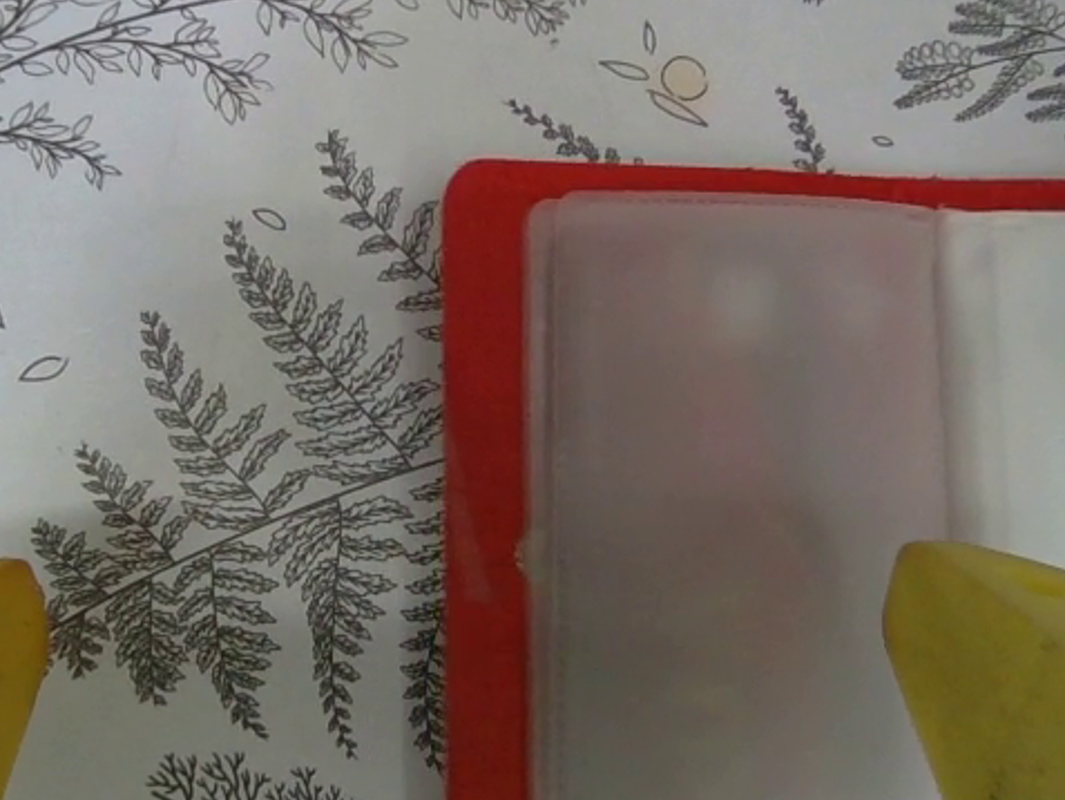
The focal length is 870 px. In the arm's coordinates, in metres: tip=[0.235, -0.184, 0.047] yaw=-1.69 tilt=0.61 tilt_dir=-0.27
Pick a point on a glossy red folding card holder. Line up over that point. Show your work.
Glossy red folding card holder: pixel (731, 385)
Spot straight below the gripper: (446, 562)
Offset right in the image ≈ 0.040 m
Offset up in the image ≈ 0.023 m
Image right, in the arm's axes = (cos(yaw), sin(yaw)) = (cos(-1.69), sin(-1.69)) = (-0.119, -0.993)
Image up, in the arm's axes = (-sin(yaw), cos(yaw)) = (0.993, -0.119)
Move = offset right × image right + offset up × image up = 0.040 × (-0.119, -0.993) + 0.023 × (0.993, -0.119) = (0.018, -0.042) m
Target = tip + move = (0.235, -0.184) + (0.018, -0.042) = (0.253, -0.226) m
Distance to move = √(0.018² + (-0.042)²) = 0.046 m
Lined up to begin with (within 0.02 m)? 0.046 ≥ 0.02, so no
